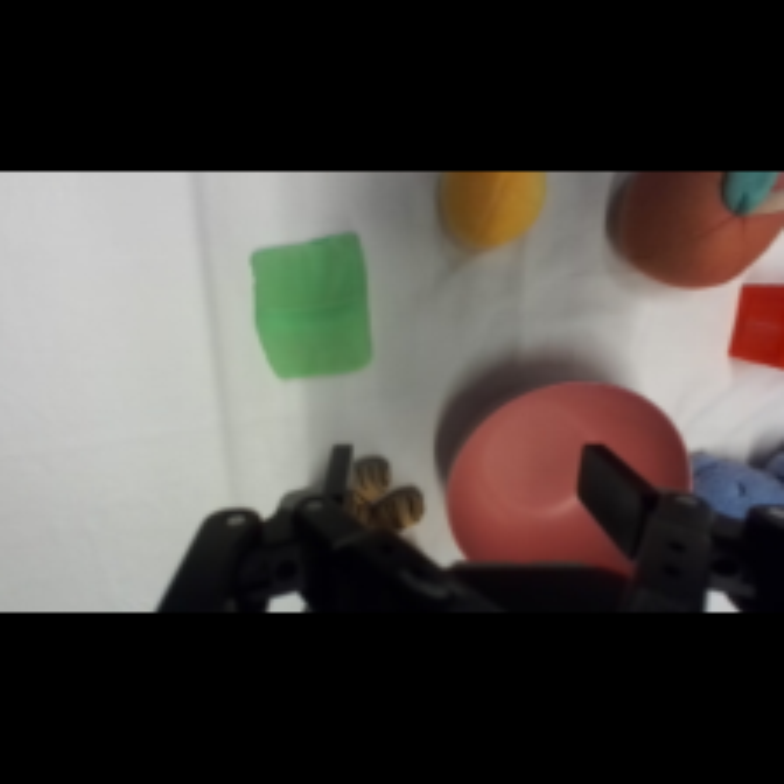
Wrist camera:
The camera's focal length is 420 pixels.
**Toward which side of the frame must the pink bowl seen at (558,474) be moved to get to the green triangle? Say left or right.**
left

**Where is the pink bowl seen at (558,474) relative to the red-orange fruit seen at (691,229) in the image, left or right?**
left

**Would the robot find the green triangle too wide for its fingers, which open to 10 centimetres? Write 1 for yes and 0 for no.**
0

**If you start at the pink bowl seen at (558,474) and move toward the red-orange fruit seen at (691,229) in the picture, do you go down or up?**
up

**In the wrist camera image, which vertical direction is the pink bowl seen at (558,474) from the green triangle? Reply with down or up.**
down

